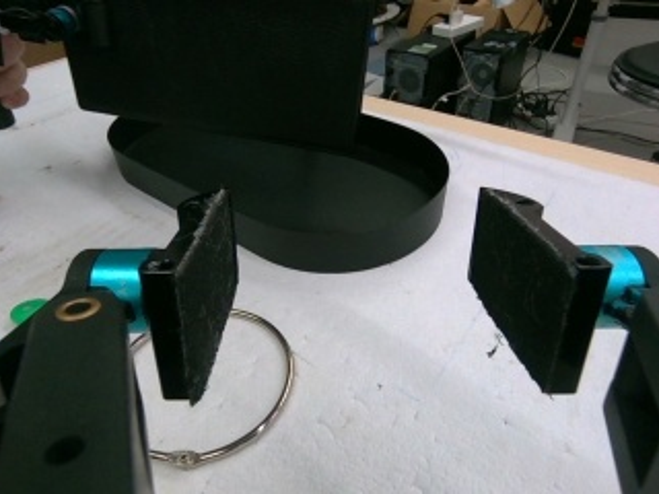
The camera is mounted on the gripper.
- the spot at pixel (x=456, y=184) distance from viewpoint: 33.7 centimetres
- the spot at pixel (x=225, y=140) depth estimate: 40.8 centimetres
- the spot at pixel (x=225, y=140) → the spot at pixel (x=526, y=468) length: 34.2 centimetres
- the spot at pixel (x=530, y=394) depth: 20.2 centimetres
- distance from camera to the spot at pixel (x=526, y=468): 17.7 centimetres
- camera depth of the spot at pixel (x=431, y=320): 23.6 centimetres
